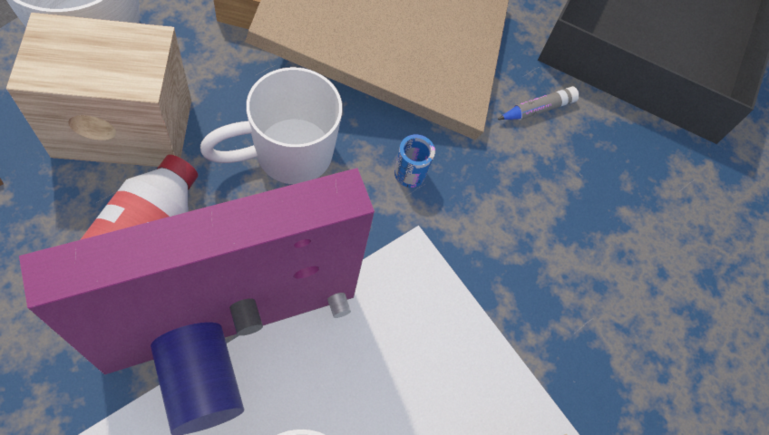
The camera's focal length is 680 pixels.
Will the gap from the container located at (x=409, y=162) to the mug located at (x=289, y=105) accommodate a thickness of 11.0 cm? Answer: Nope
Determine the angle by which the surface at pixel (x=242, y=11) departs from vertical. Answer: Around 0°
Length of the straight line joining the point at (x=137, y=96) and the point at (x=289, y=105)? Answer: Around 14.1 cm
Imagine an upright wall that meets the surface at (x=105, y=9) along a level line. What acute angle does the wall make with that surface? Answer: Around 2°
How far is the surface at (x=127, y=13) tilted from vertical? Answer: Around 6°
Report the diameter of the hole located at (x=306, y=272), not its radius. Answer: Around 1.9 cm
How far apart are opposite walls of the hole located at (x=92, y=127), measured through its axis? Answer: Around 3.5 cm
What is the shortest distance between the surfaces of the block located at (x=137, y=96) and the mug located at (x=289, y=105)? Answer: Around 2.4 cm
